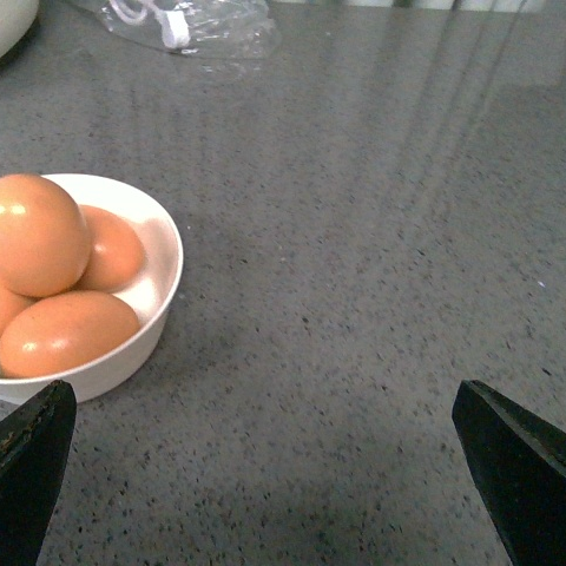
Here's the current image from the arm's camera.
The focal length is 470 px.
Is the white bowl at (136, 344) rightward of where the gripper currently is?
no
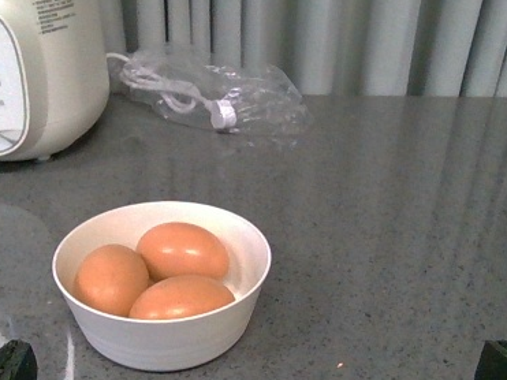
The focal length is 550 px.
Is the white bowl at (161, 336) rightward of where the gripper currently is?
no
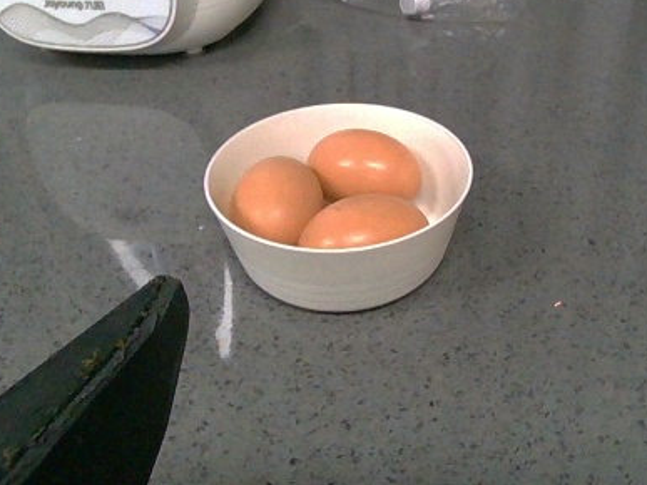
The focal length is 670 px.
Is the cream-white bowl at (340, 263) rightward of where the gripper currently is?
no
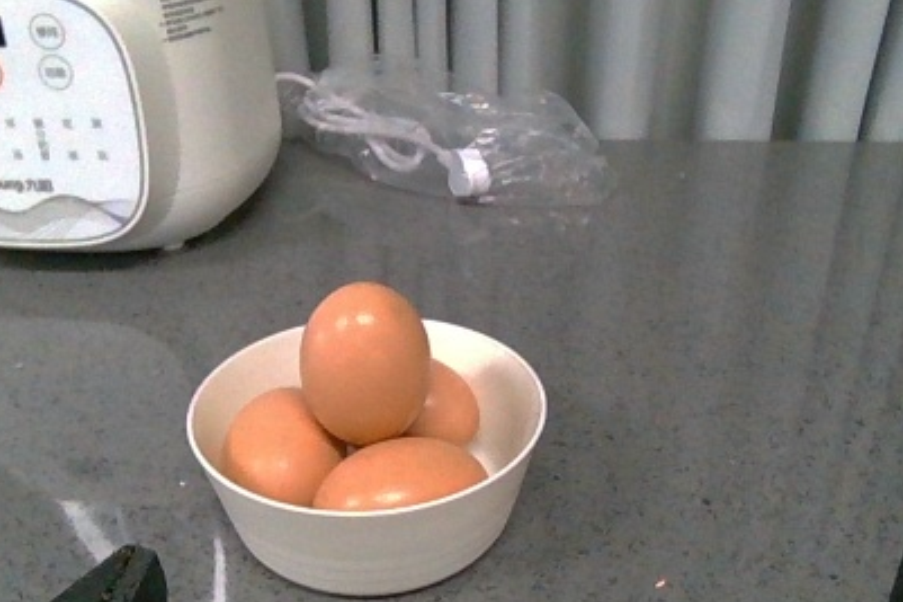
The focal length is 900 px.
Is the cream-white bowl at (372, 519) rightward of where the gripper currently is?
no
